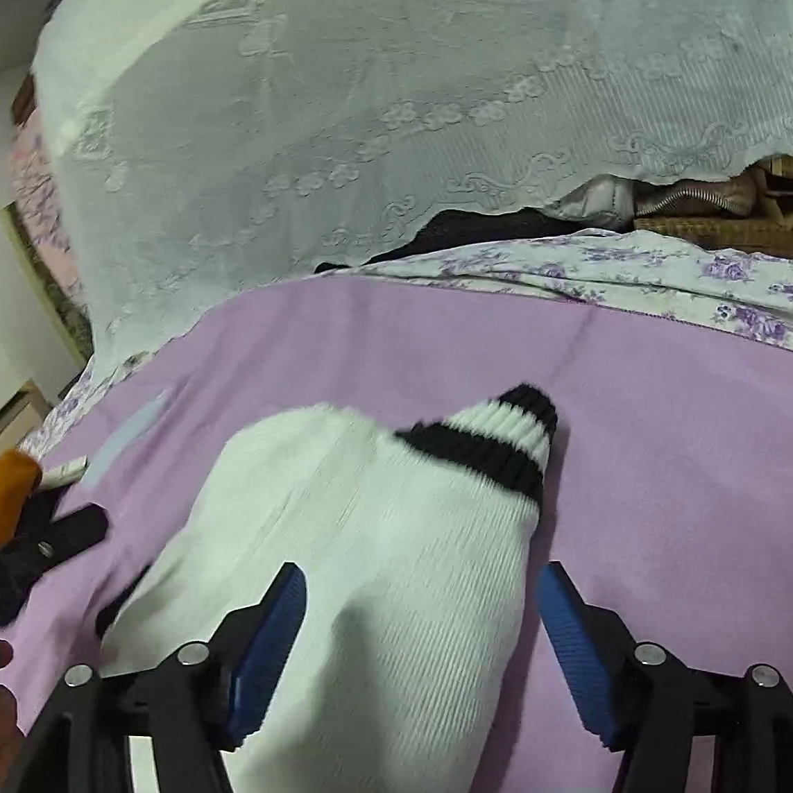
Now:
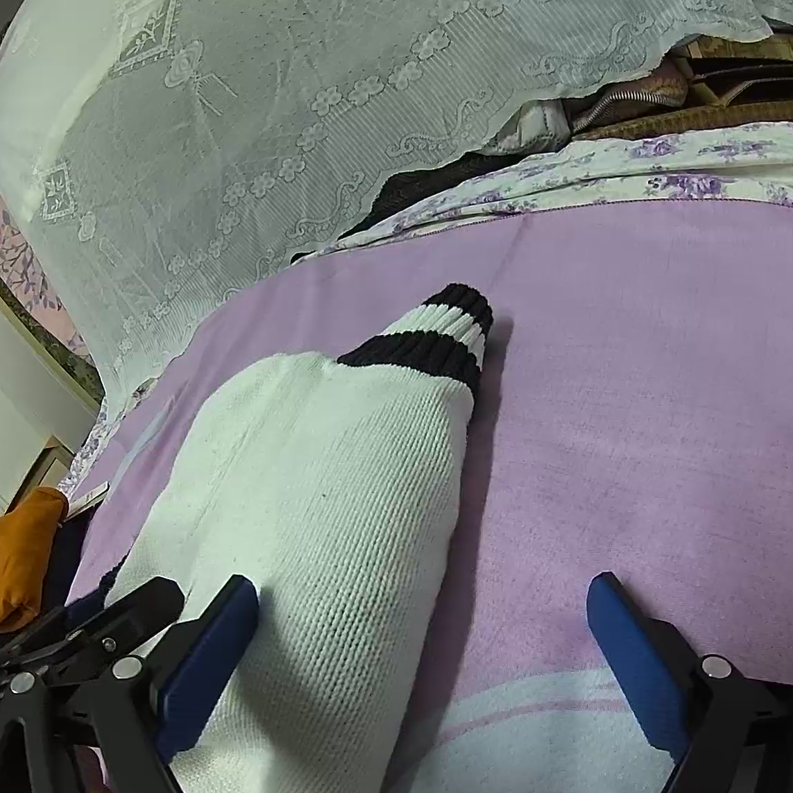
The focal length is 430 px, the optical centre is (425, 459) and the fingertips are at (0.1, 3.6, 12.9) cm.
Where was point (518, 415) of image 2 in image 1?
[575, 543]
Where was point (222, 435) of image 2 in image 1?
[258, 490]
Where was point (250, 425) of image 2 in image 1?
[293, 491]
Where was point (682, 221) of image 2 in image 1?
[744, 362]
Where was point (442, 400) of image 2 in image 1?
[518, 531]
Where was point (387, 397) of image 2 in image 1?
[463, 514]
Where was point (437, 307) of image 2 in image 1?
[510, 409]
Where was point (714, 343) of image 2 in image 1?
[759, 511]
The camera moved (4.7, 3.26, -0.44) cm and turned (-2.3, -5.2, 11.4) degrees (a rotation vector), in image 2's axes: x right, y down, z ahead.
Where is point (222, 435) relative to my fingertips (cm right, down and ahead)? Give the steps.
Same point in image 1: (258, 490)
Lens distortion: too large to triangulate
Estimated depth ≈ 20.6 cm
Right of the camera ≈ -10.6 cm
Down from the camera ≈ -1.2 cm
From the fingertips = (right, down, depth) - fingertips = (-10.6, -1.2, 20.6) - (0.1, 3.6, 12.9) = (-10.7, -4.8, 7.7) cm
Between the fingers? no
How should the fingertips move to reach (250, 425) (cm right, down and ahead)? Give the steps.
Same point in image 1: (293, 491)
Lens distortion: too large to triangulate
Estimated depth ≈ 19.8 cm
Right of the camera ≈ -8.6 cm
Down from the camera ≈ -1.6 cm
From the fingertips = (right, down, depth) - fingertips = (-8.6, -1.6, 19.8) - (0.1, 3.6, 12.9) = (-8.7, -5.2, 6.9) cm
Between the fingers? no
